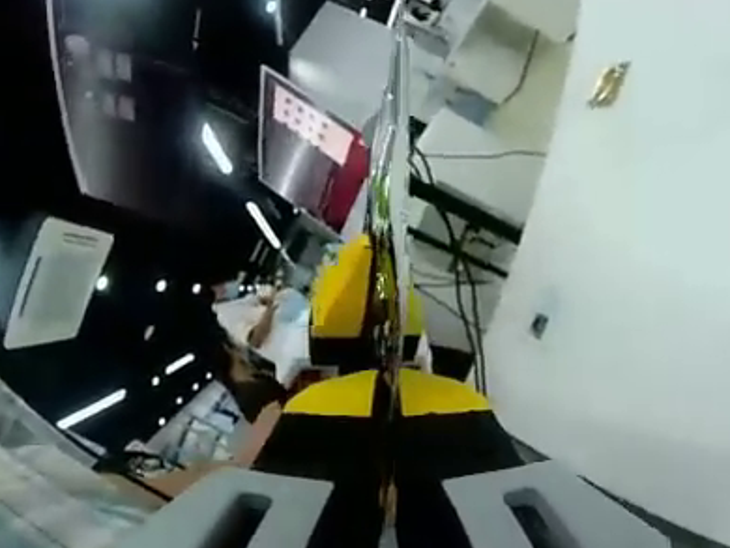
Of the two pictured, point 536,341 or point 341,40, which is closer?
point 536,341

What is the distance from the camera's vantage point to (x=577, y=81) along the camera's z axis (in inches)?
18.07

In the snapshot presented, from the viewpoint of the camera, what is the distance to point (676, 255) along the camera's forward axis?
0.694 feet

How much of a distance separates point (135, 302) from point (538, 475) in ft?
14.773

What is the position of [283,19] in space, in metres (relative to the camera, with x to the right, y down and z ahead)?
(-1.006, -2.908, 3.846)

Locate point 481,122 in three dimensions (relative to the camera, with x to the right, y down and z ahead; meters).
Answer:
(1.295, -1.648, 3.999)

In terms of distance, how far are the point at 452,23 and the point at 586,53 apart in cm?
336.1

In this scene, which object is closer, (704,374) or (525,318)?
(704,374)

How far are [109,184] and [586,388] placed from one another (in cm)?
95.3

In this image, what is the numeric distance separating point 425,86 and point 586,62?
13.317ft

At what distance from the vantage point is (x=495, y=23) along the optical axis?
311.8 centimetres

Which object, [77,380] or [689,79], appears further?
[77,380]

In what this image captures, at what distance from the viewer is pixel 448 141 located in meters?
1.958

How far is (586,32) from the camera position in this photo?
1.529 feet

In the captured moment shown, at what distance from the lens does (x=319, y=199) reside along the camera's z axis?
2.484 feet

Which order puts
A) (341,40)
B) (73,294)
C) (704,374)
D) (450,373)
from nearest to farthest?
(704,374), (450,373), (73,294), (341,40)

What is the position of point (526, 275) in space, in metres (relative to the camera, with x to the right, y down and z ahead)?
(0.181, 0.007, 0.421)

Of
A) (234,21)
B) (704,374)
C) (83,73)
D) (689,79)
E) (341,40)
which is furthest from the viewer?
(341,40)

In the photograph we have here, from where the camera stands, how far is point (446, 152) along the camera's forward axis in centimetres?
195.6

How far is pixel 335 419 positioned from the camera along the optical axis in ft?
0.307

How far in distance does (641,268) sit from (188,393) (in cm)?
618.9

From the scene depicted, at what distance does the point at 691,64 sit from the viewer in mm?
221

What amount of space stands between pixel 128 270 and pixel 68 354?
1.070 m
